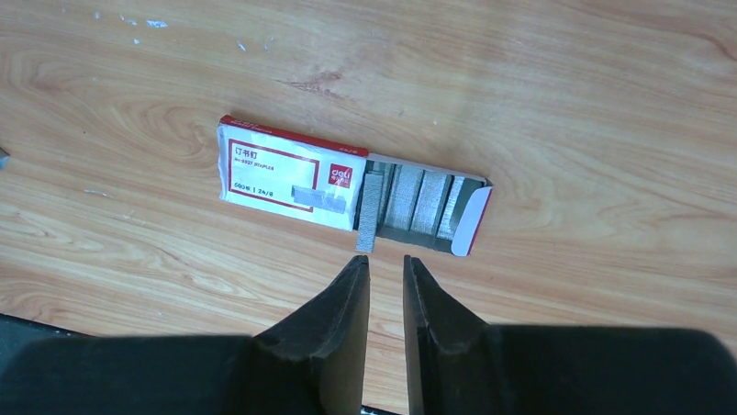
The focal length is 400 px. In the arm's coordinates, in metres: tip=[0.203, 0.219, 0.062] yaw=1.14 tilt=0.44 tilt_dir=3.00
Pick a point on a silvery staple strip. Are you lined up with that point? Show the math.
Silvery staple strip: pixel (407, 179)
Spot straight below the gripper: (396, 215)
Gap right in the picture ≈ 0.004 m
Gap up in the picture ≈ 0.017 m
Picture right, in the arm's axes = (cos(yaw), sin(yaw)) = (cos(1.14), sin(1.14)) = (0.418, 0.909)
Picture up, in the arm's axes = (-sin(yaw), cos(yaw)) = (-0.909, 0.418)
Move = gap right · picture right + gap up · picture up = 0.004 · (0.418, 0.909) + 0.017 · (-0.909, 0.418) = (-0.014, 0.011) m
New position = tip + move = (0.203, 0.219) + (-0.014, 0.011) = (0.189, 0.230) m
Length of the move = √((-0.014)² + 0.011²) = 0.018 m
Lined up (within 0.02 m)? 0.018 < 0.02, so yes
